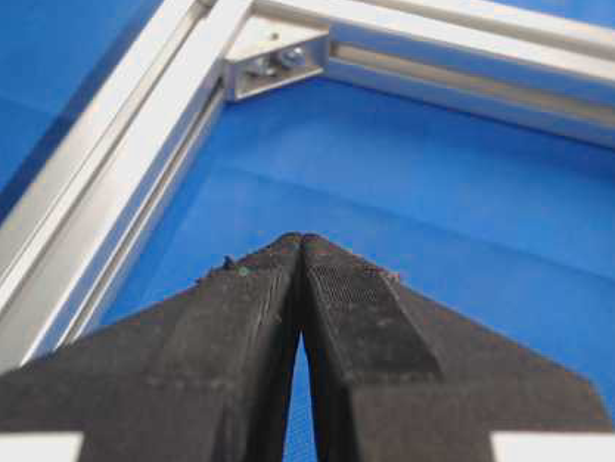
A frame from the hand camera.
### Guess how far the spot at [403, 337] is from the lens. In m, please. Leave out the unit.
0.091

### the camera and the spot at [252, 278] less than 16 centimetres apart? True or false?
True.

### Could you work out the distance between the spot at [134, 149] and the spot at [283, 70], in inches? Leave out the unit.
3.0

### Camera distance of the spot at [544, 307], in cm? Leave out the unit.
27.7

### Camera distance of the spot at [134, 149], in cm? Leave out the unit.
27.2

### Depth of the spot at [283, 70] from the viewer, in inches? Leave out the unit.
12.9

